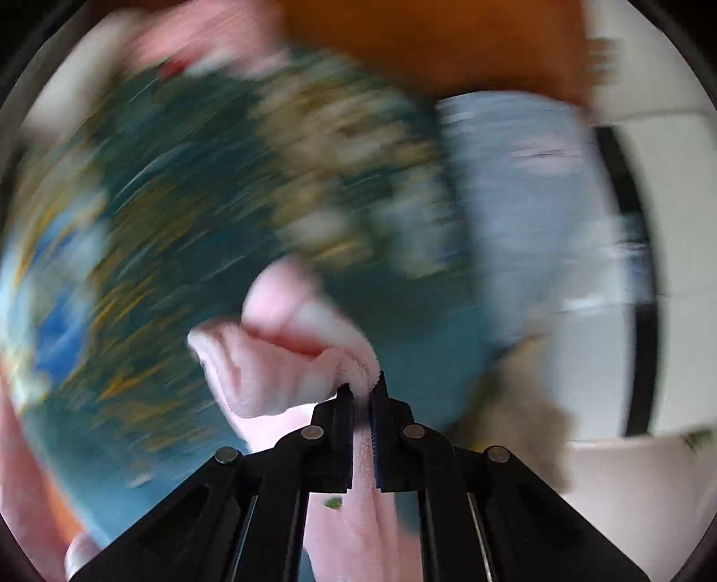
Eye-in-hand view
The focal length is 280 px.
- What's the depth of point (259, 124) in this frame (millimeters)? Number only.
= 249
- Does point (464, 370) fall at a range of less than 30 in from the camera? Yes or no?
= yes
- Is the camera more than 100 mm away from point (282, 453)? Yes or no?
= no
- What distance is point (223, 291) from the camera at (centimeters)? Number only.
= 21.1
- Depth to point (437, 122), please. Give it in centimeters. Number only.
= 60.4
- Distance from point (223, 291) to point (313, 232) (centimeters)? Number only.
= 12.1
